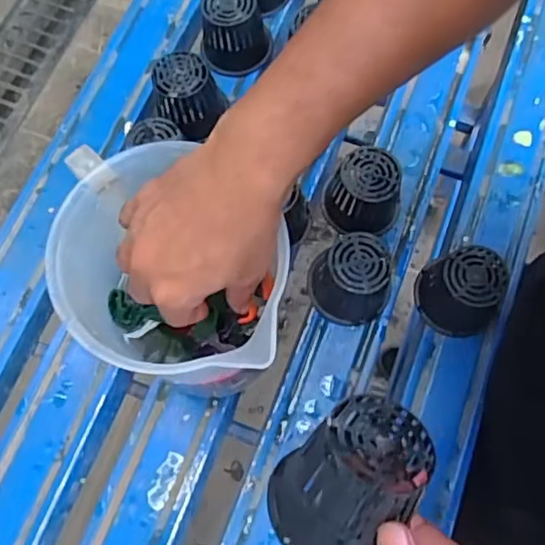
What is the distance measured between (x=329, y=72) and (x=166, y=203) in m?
0.119

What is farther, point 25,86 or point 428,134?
point 25,86

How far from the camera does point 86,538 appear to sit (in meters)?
0.522

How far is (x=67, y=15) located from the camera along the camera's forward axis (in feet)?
5.652

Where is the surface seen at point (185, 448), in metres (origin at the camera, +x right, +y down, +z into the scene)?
(-0.076, 0.155, 0.544)

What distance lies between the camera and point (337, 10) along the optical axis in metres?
0.328

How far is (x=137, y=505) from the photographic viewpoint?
0.527 m

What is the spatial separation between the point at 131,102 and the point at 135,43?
76 millimetres

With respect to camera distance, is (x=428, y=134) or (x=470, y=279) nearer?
(x=470, y=279)

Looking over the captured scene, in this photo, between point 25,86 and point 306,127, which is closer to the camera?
point 306,127

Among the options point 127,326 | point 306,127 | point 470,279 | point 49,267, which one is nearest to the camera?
point 306,127

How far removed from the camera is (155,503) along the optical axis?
52.6 centimetres

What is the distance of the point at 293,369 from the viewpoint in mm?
565

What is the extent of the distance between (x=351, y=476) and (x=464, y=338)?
1.058 feet

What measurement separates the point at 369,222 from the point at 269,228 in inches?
9.71

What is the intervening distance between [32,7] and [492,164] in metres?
1.557

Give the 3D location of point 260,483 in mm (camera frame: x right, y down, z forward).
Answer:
(-10, 182, 533)

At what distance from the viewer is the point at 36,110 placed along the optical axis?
62.95 inches

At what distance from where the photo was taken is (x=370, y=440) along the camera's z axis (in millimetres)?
297

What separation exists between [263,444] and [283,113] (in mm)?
321

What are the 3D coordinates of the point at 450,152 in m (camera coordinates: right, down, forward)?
(0.193, -0.130, 0.663)

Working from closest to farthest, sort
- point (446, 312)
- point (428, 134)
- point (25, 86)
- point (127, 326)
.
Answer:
point (127, 326)
point (446, 312)
point (428, 134)
point (25, 86)

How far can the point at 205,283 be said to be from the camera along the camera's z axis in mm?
362
